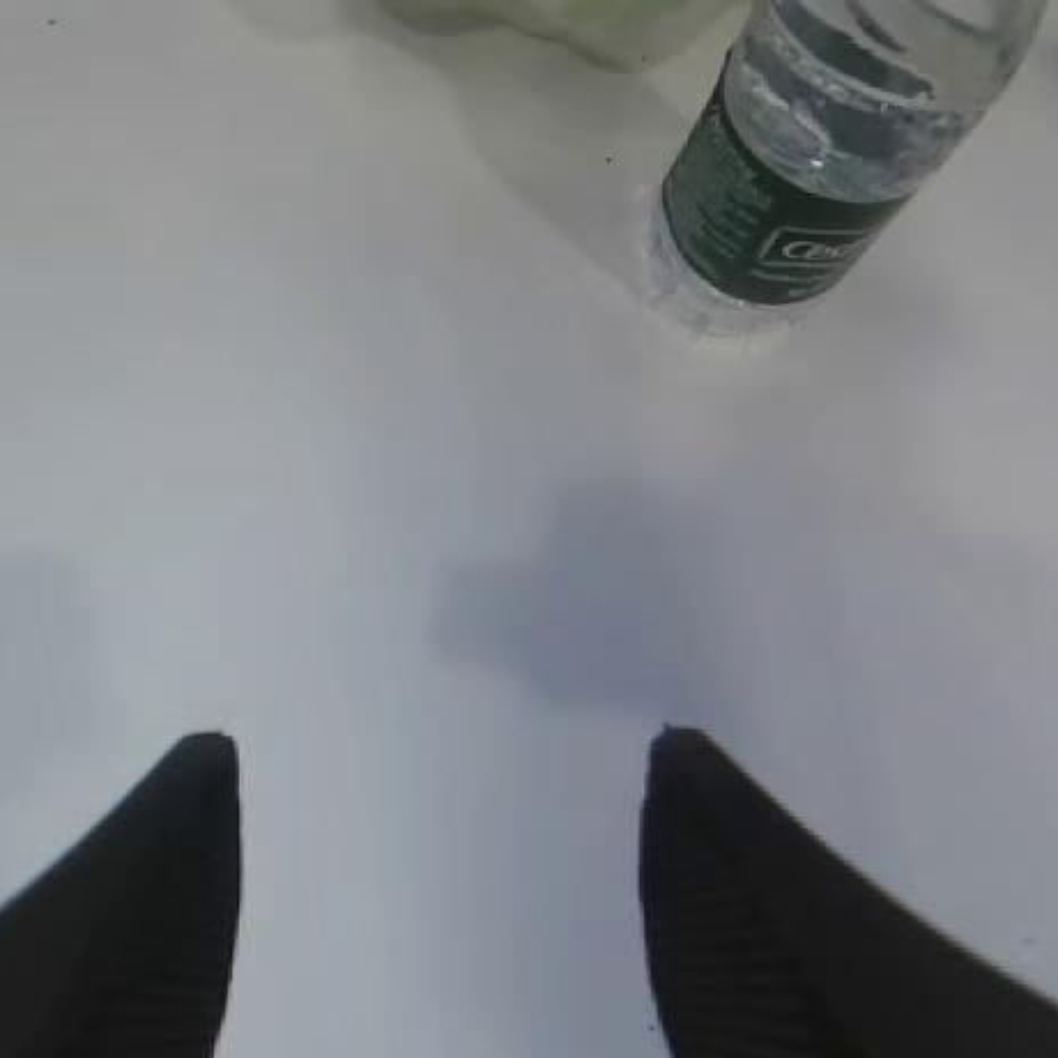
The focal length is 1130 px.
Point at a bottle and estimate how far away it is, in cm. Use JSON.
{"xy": [842, 102], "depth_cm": 25.6}
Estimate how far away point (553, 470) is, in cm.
33.7
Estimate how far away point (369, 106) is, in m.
0.372
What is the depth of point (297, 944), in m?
0.293
